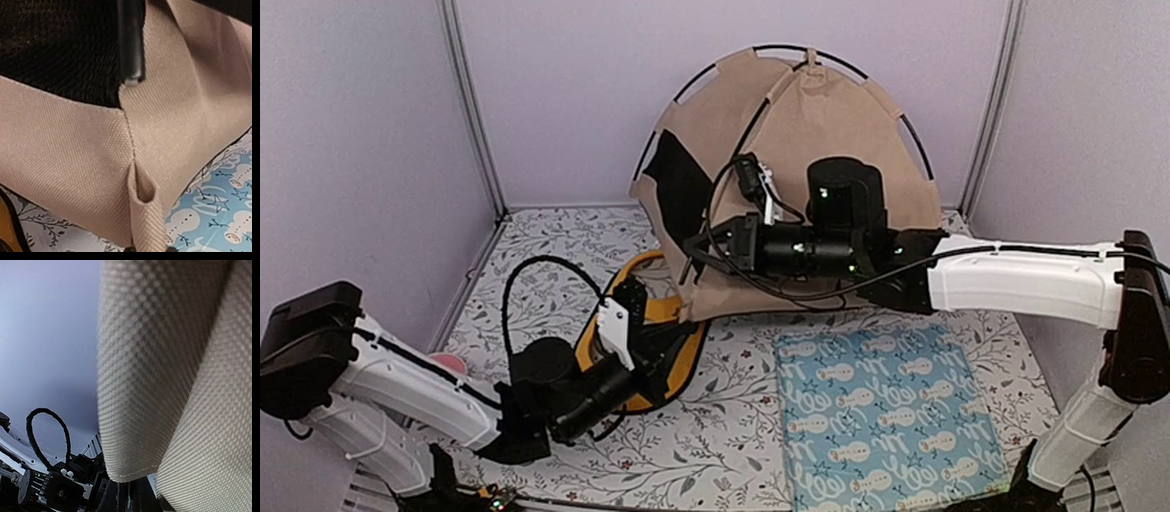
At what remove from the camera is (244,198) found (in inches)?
15.40

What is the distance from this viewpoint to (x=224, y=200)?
1.255 ft

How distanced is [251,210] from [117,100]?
33.0 cm

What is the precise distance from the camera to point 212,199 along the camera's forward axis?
38.4 centimetres

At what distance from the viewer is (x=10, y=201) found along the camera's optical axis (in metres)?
0.376

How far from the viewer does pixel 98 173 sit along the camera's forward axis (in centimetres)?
10.6

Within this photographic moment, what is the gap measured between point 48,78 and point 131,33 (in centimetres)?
5.5

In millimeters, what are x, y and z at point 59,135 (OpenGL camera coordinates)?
(-24, -4, -115)

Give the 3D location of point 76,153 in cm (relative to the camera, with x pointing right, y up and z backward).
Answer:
(-1.7, -1.0, -11.1)

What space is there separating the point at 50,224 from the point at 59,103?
27.5cm

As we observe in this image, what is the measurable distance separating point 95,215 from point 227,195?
0.324m

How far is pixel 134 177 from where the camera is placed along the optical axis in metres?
0.097

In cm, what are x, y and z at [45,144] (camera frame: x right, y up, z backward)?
(-3.0, -0.7, -11.7)

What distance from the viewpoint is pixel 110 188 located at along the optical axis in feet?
0.340

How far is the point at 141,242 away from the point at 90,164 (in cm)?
3.4

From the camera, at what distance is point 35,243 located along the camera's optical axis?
1.066 ft

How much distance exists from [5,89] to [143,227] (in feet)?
0.266

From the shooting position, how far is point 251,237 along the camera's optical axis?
13.08 inches
